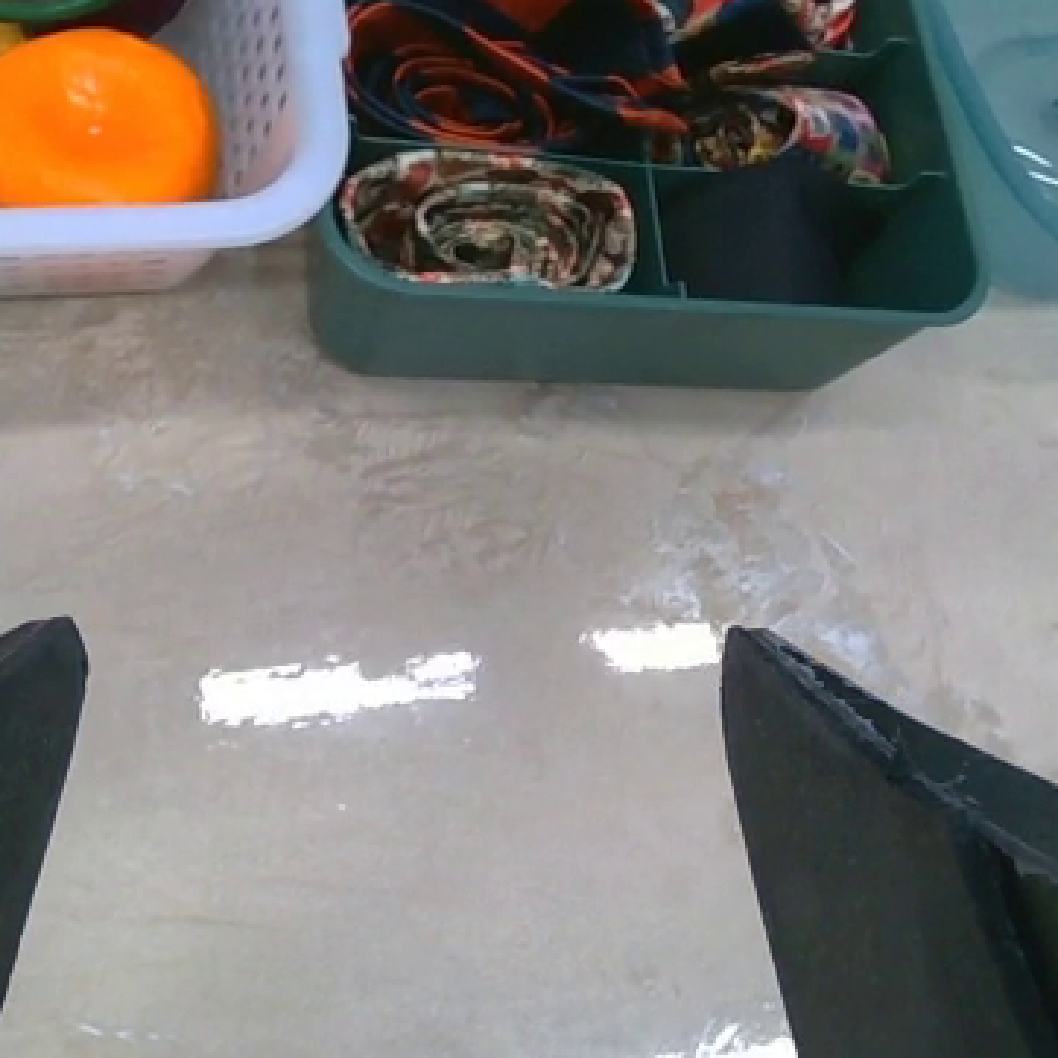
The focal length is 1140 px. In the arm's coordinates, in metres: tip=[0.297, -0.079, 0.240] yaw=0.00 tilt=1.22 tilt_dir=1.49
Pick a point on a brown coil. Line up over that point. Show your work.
Brown coil: pixel (486, 223)
Spot straight below the gripper: (257, 800)
Error right in the picture ≈ 0.063 m
Error up in the picture ≈ 0.189 m
Picture right, in the arm's axes = (cos(yaw), sin(yaw)) = (cos(0.00), sin(0.00)) = (1.000, 0.000)
Picture up, in the arm's axes = (-sin(yaw), cos(yaw)) = (0.000, 1.000)
Move = error right · picture right + error up · picture up = 0.063 · (1.000, 0.000) + 0.189 · (0.000, 1.000) = (0.063, 0.189) m
Target = tip + move = (0.297, -0.079) + (0.063, 0.189) = (0.360, 0.110) m
Length of the move = √(0.063² + 0.189²) = 0.199 m
Lined up to begin with (within 0.02 m)? 0.199 ≥ 0.02, so no
